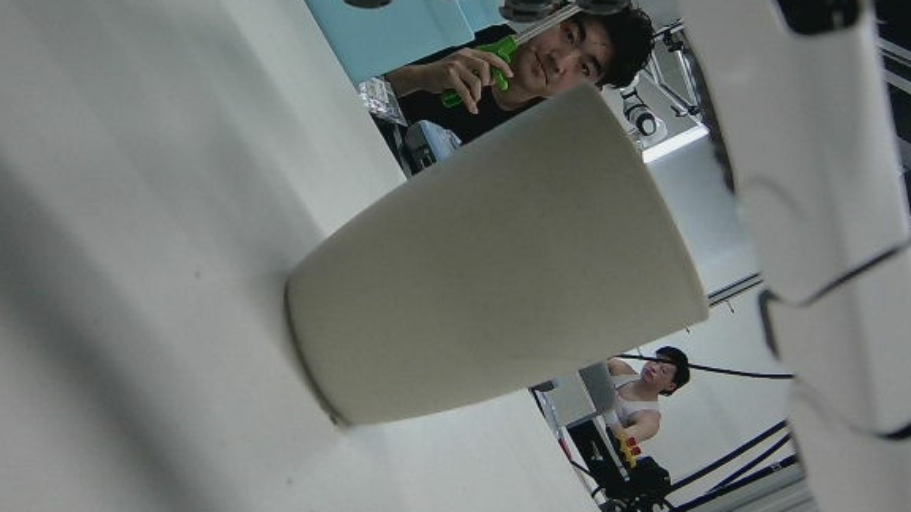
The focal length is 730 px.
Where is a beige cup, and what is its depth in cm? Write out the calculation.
Position in the image: (529, 258)
Endpoints: (301, 355), (659, 194)
Size in pixels = sqrt((659 - 301)^2 + (355 - 194)^2) = 393 px
True size ≈ 10.6 cm
Depth = focal length * true size / size in pixels = 730 * 10.6 / 393 = 19.7 cm
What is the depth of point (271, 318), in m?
0.197
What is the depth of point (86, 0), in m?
0.180
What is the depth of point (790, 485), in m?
0.706
